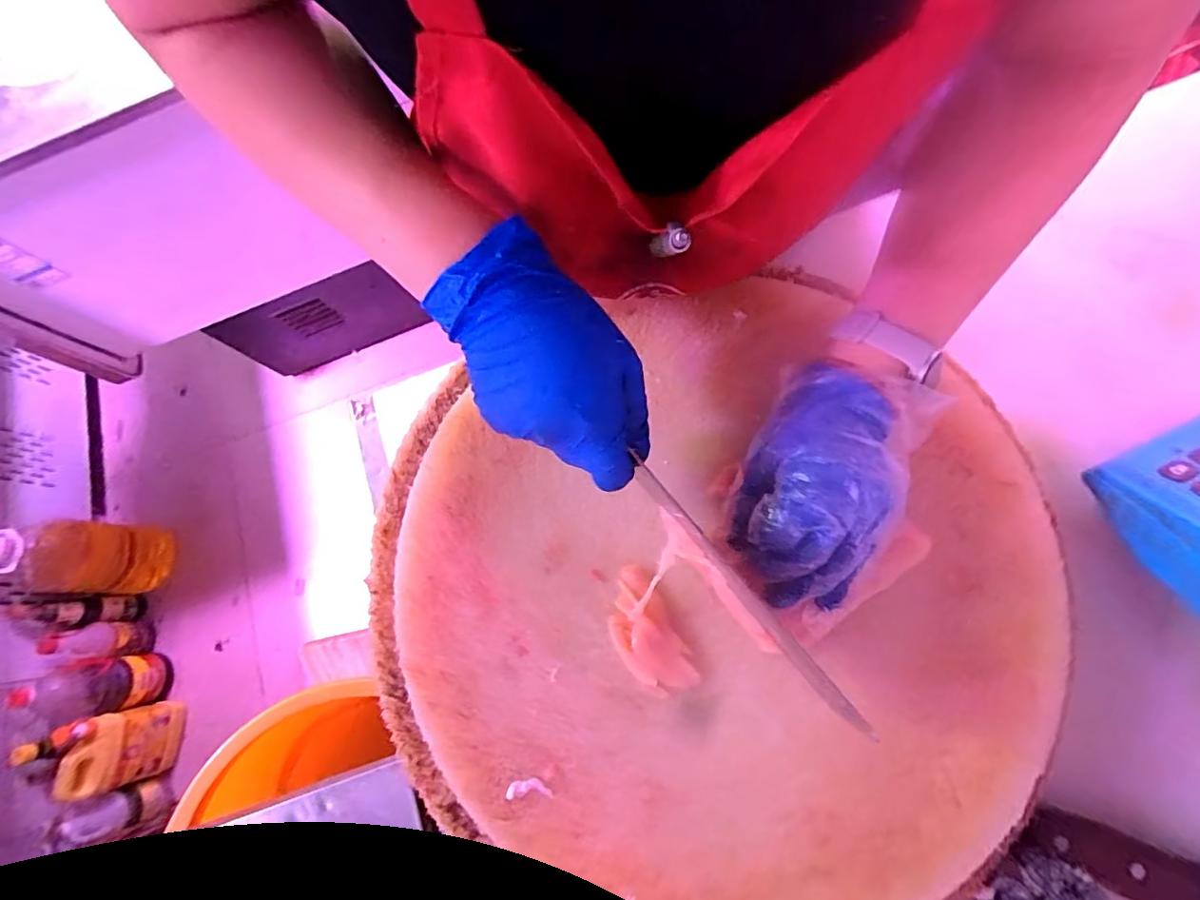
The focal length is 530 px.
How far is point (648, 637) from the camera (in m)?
0.32
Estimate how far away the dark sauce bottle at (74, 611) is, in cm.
112.5
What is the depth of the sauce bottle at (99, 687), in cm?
110.2
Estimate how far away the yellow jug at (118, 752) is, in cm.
108.9
